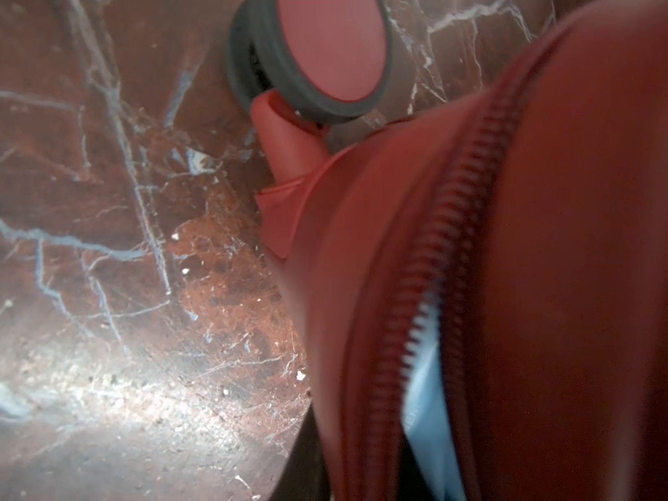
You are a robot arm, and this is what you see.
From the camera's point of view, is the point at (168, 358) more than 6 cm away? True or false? true
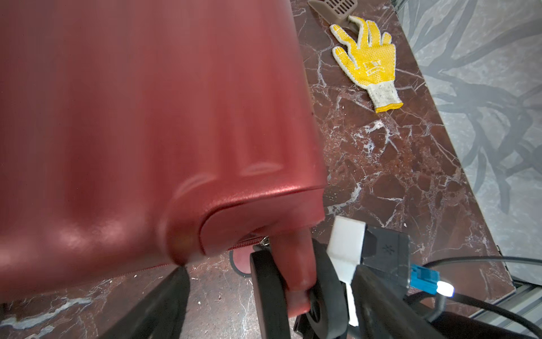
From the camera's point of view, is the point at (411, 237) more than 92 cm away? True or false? false
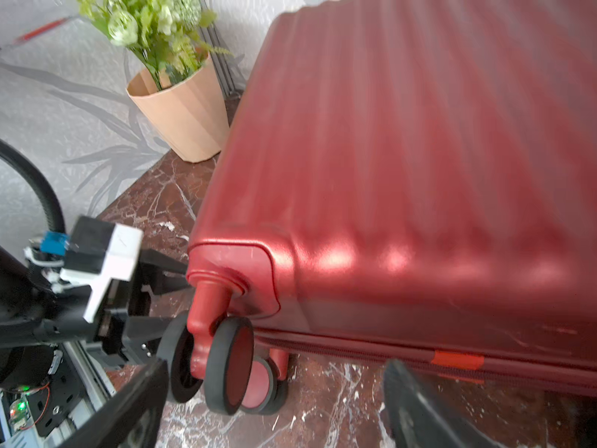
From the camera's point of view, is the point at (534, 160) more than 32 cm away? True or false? false
